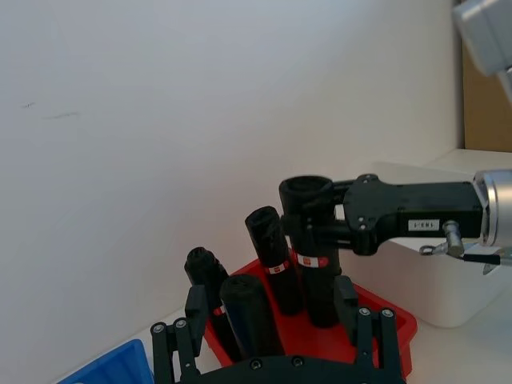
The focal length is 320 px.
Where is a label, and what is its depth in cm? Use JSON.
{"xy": [417, 226], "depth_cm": 23.1}
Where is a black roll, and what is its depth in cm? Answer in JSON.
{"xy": [244, 298], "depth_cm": 27.1}
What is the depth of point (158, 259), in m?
0.50
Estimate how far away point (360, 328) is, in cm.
14.9
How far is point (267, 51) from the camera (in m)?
0.53
